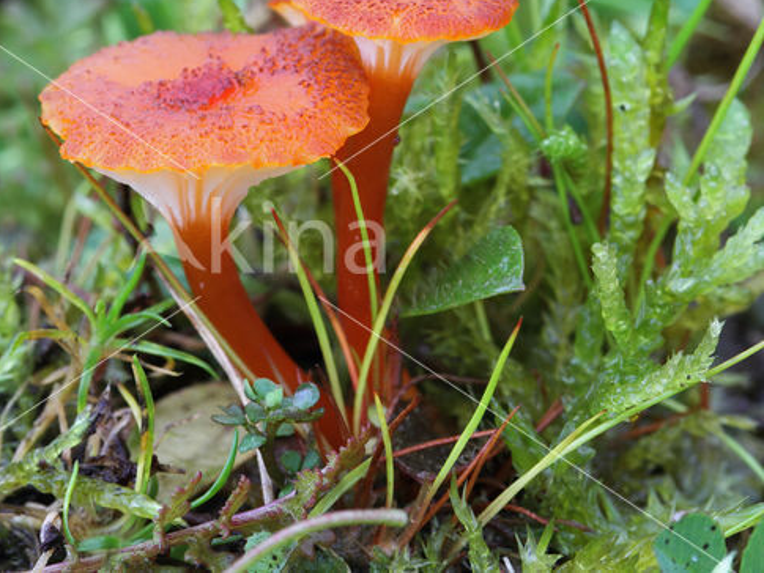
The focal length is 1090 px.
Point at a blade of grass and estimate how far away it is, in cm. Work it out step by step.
Position in the image: (383, 317)
Edge pixels: (352, 430), (452, 200)
Apparent size = sqrt((452 - 352)**2 + (430 - 200)**2) = 251 px
Actual size ~ 1.8 cm
Depth = focal length * actual size / apparent size = 1090 * 1.8 / 251 = 7.8 cm
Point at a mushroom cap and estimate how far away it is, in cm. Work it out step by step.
Position in the image: (210, 101)
Edge pixels: (43, 114), (367, 88)
Apparent size = sqrt((367 - 43)**2 + (114 - 88)**2) = 325 px
Actual size ~ 2.2 cm
Depth = focal length * actual size / apparent size = 1090 * 2.2 / 325 = 7.4 cm
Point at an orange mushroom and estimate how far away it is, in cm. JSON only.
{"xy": [391, 57], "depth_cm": 7.6}
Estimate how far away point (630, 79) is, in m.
0.09
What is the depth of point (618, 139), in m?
0.09
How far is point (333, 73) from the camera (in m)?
0.07
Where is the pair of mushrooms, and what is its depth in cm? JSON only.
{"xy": [276, 115], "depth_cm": 7.1}
